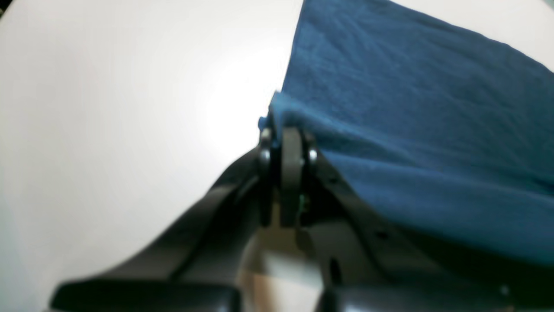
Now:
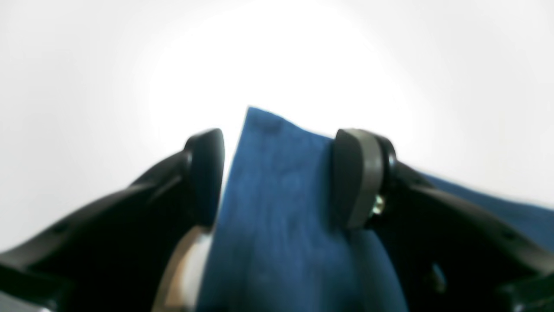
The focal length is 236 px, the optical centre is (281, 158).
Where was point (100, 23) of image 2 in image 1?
out of view
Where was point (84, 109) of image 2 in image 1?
[218, 27]
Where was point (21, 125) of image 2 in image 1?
[189, 32]
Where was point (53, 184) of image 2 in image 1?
[206, 57]
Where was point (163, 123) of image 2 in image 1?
[257, 36]
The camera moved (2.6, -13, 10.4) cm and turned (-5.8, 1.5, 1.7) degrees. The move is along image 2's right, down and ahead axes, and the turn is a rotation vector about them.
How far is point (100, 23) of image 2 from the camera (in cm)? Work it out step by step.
Same point in image 1: out of view, so can't triangulate
Depth ~ 12.9 cm
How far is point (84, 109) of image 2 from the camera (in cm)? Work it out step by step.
Same point in image 1: (218, 27)
Lens distortion: small
With the camera's turn undone = (218, 27) rotated by (5.8, -1.5, -1.7) degrees = (202, -5)
Disparity in x = 202 - 84 = 118 px
Pixels from centre = 202 - 281 = -79 px
Depth = (focal length * move right - pixels from centre * move ahead) / disparity = (236 * 2.6 - (-79) * 10.4) / 118 = (613.6 - (-821.6)) / 118 = 1435.2 / 118 = 12.2 cm
